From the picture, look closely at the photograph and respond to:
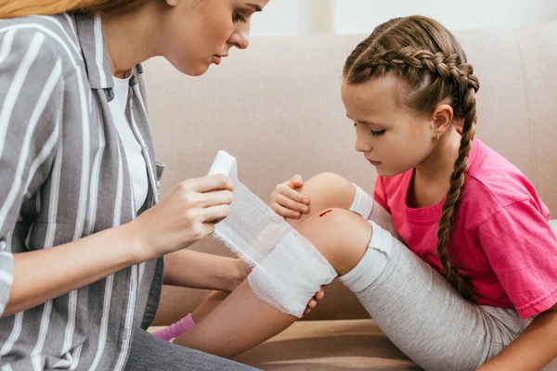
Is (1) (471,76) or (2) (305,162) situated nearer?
(1) (471,76)

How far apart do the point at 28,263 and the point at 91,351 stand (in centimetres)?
19

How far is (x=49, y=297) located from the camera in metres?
0.82

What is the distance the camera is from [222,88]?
1.50 metres

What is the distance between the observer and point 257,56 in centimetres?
152

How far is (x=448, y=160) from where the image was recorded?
49.1 inches

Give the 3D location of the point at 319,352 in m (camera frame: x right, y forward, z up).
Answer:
(0.08, 1.27, -0.32)

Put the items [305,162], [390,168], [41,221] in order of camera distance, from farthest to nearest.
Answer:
[305,162]
[390,168]
[41,221]

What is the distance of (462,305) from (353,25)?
910 millimetres

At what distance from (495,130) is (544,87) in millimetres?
151

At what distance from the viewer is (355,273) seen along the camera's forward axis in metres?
1.14

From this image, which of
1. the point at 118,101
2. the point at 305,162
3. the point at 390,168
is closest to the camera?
the point at 118,101

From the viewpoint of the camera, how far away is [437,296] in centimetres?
117

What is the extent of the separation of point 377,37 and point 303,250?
1.41ft

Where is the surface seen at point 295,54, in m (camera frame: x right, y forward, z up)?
(0.04, 1.53, 0.30)

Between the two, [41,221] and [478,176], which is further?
[478,176]

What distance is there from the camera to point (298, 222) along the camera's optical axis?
53.0 inches

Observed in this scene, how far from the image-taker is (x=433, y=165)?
1.28m

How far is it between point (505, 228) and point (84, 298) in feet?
2.24

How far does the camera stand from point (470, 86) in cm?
120

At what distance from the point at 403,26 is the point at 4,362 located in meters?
0.87

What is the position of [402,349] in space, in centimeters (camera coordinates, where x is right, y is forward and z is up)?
(23, 120, -30)
